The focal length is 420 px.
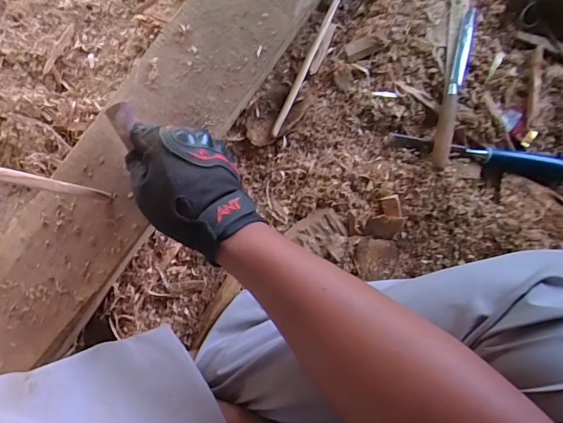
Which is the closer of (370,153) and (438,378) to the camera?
(438,378)

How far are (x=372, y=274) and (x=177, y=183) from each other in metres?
0.290

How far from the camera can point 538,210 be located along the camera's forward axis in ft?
1.783

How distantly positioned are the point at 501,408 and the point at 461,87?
422 millimetres

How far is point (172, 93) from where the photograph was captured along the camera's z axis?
0.477 m

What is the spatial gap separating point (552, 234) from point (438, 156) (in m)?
0.167

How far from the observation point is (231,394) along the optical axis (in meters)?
0.404

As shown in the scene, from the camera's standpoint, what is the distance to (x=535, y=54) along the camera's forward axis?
56.5cm

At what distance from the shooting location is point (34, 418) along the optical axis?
0.986 feet

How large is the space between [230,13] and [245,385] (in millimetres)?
410

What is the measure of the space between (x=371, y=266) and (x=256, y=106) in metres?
0.247

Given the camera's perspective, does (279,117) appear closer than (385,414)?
No

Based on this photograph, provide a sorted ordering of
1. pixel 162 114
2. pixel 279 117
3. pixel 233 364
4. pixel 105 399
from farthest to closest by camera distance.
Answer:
pixel 279 117 → pixel 162 114 → pixel 233 364 → pixel 105 399

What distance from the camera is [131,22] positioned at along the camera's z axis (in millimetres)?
554

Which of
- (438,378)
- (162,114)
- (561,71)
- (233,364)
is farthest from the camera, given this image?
(561,71)

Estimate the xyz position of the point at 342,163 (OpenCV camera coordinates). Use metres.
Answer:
(0.074, -0.060, 0.530)

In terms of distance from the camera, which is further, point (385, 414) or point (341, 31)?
point (341, 31)

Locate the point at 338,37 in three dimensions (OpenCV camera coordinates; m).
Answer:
(0.072, -0.228, 0.563)

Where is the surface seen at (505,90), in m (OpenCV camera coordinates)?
(0.286, -0.156, 0.570)

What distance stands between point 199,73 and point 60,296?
0.965 feet

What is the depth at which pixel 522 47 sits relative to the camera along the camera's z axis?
22.55 inches

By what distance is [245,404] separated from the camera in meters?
0.400

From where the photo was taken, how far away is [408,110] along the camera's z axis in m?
0.549
